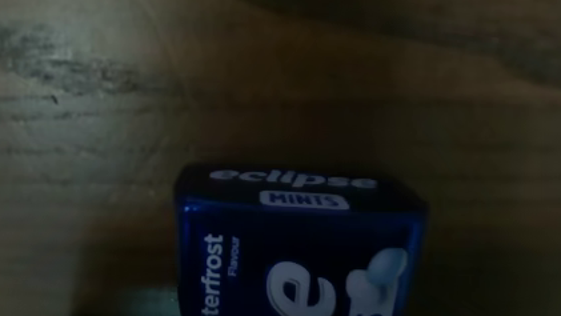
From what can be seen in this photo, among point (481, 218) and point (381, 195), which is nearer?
point (381, 195)

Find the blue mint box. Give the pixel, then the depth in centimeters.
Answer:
(299, 295), 6.6 centimeters

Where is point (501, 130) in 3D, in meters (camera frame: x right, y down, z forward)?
(0.043, -0.005, 0.091)

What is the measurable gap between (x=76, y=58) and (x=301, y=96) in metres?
0.04

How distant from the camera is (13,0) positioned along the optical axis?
0.254 feet

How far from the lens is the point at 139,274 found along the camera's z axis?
9.1 cm

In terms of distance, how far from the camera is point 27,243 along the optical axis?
3.46 inches

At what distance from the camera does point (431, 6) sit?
84mm

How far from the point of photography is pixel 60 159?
8.4 cm

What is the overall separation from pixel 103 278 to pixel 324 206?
0.180 ft

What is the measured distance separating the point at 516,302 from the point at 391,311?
48 millimetres

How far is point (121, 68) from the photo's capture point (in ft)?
0.27

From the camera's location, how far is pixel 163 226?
89 mm

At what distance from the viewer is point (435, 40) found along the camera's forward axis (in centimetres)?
8.6

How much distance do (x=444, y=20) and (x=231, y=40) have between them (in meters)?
0.04

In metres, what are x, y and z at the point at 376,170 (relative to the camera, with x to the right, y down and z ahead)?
(0.019, 0.003, 0.090)

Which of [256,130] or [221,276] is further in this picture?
[256,130]
